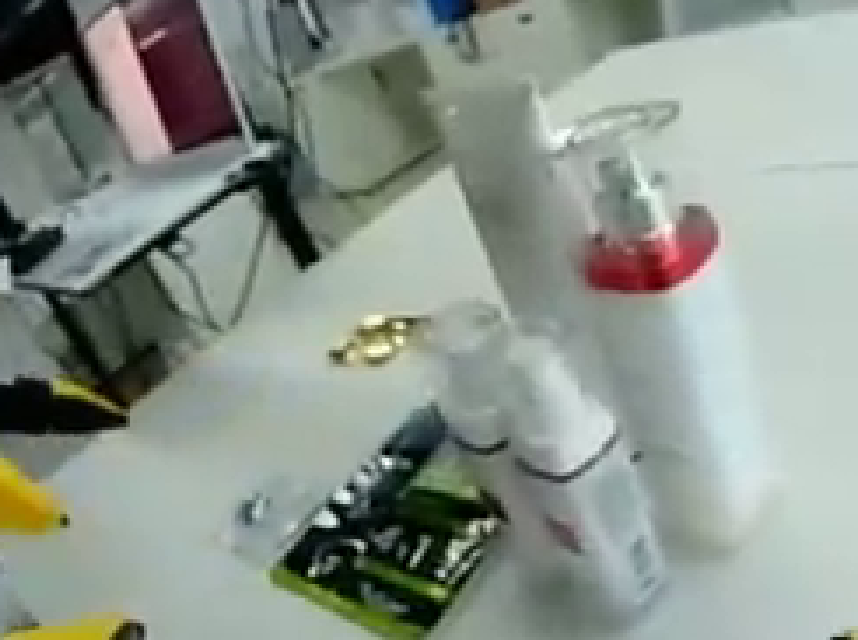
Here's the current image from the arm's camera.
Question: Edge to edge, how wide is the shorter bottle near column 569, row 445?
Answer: Close to 1.3 inches.

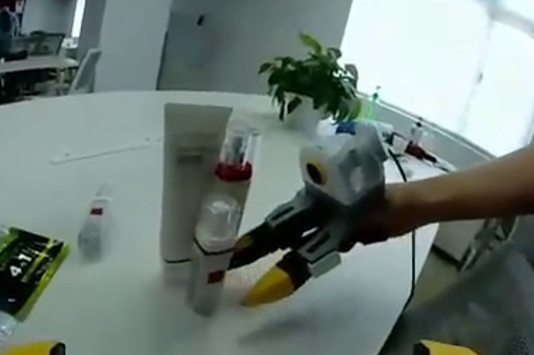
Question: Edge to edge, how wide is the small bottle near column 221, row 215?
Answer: Close to 1.3 inches.

